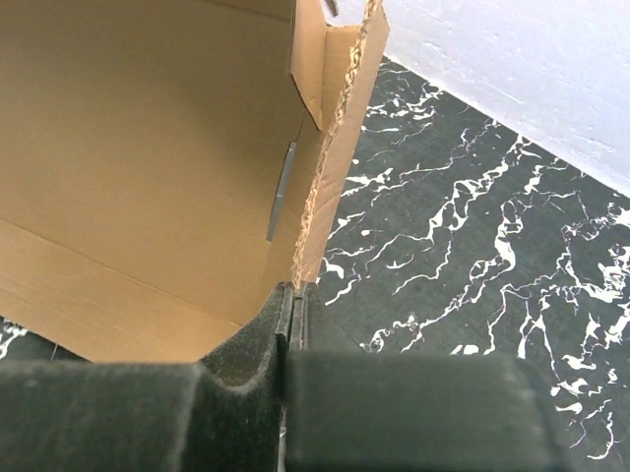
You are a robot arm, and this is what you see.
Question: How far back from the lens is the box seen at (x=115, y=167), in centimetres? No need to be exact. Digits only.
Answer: 25

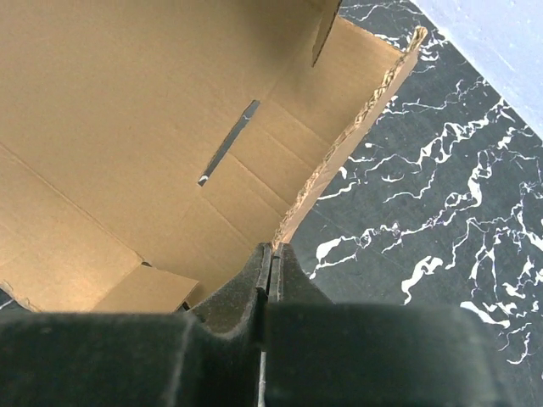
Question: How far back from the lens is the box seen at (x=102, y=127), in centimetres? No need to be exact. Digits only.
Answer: 23

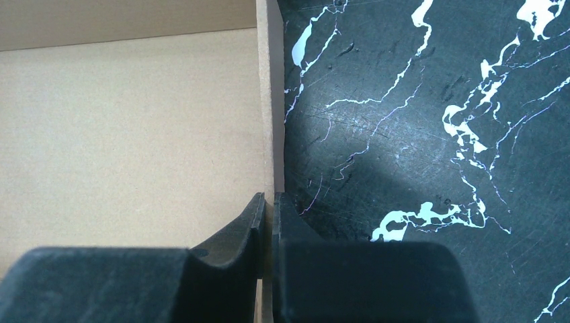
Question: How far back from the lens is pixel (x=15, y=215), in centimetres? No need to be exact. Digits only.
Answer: 23

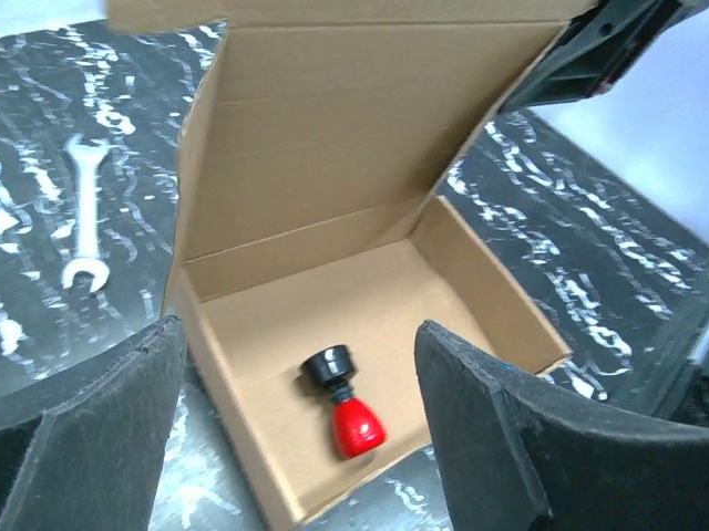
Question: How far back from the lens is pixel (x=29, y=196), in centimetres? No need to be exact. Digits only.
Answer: 40

